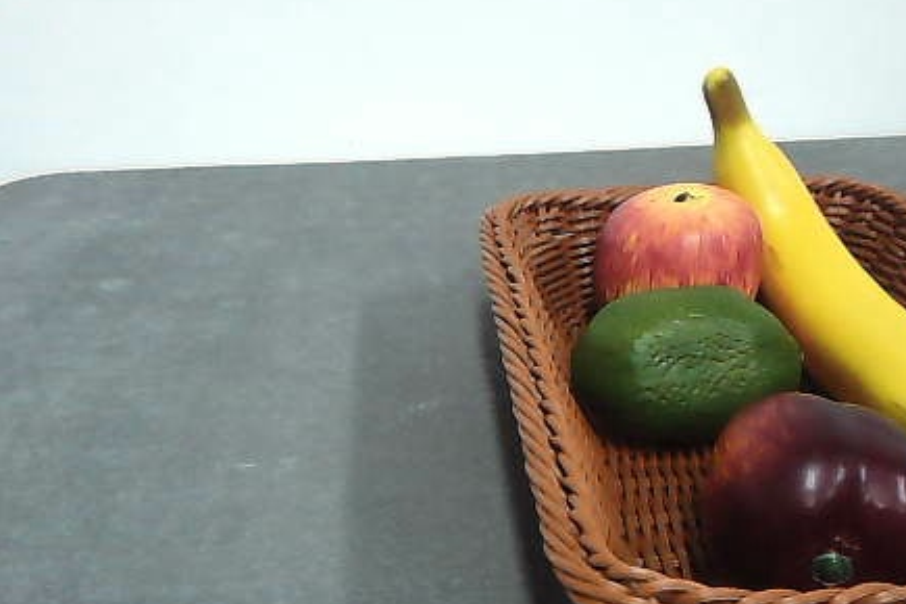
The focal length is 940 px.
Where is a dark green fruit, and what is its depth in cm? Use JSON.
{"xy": [688, 361], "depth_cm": 32.7}
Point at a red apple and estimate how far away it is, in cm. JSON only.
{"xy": [680, 240], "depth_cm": 37.0}
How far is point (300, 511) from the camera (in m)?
0.344
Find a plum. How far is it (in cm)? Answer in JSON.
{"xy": [819, 492], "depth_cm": 25.4}
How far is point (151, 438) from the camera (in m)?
0.389
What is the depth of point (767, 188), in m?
0.401
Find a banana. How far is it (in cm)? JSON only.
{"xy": [836, 292], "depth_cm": 36.9}
